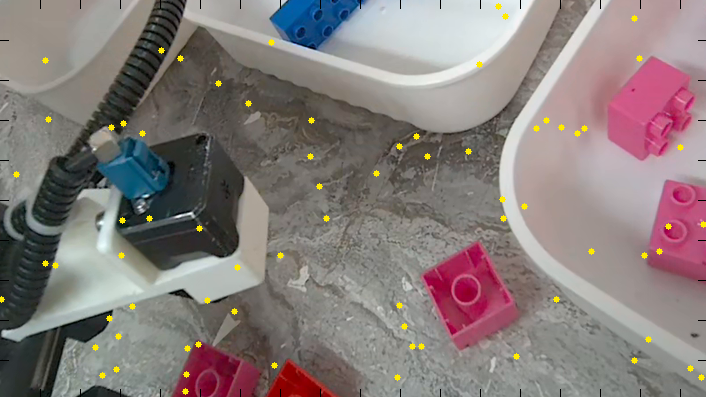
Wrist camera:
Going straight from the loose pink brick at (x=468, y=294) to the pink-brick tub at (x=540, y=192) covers fifty-eight millimetres.
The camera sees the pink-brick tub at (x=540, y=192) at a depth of two hundred fifty-six millimetres.
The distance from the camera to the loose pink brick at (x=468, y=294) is two hundred seventy-six millimetres.
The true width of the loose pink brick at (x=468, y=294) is thirty-two millimetres.
